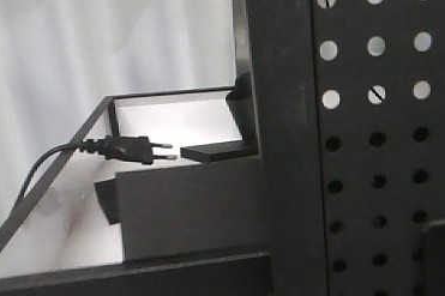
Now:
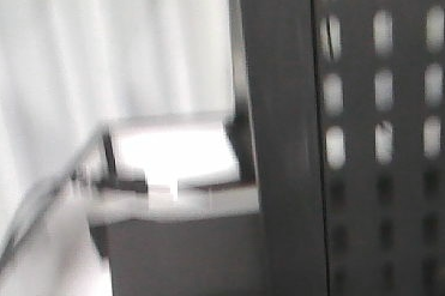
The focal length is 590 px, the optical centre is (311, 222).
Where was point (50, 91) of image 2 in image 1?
[53, 63]
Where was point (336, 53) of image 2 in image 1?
[332, 21]
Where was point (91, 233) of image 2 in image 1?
[100, 199]
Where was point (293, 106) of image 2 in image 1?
[291, 69]
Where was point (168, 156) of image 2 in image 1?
[172, 125]
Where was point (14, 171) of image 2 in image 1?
[21, 143]
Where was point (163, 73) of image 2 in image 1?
[165, 43]
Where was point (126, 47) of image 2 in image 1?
[127, 17]
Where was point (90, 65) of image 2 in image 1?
[92, 36]
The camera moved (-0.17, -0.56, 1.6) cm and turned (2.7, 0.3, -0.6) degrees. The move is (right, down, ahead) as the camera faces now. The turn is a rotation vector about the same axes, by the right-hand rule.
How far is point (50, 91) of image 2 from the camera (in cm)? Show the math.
In image 1: (53, 63)
Lens distortion: small
With the camera's turn undone = (53, 63) rotated by (-2.7, -0.3, 0.6) degrees = (54, 89)
Shift in x = 54 − 50 = 4 px, too small to triangulate
Estimated depth ≈ 88.4 cm
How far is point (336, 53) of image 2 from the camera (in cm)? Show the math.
In image 1: (332, 21)
Lens distortion: small
With the camera's turn undone = (332, 21) rotated by (-2.7, -0.3, 0.6) degrees = (331, 52)
Shift in x = 331 − 336 = -5 px, too small to triangulate
Estimated depth ≈ 17.6 cm
